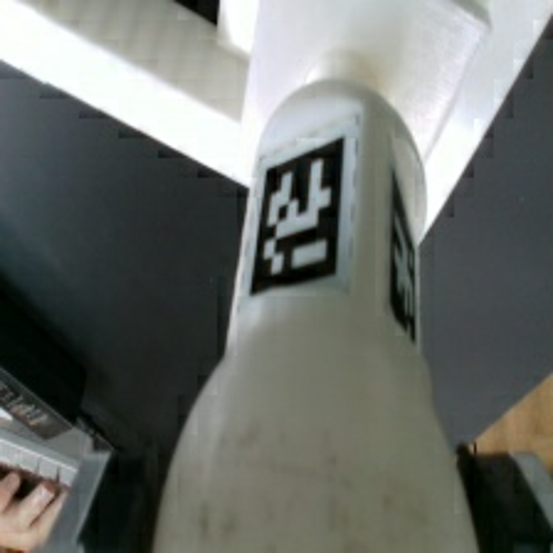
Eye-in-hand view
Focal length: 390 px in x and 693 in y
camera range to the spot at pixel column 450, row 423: 328 millimetres.
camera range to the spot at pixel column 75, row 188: 245 millimetres.
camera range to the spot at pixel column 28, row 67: 162 millimetres.
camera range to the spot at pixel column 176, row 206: 240 millimetres.
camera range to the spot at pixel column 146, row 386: 366 millimetres.
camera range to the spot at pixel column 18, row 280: 304 millimetres.
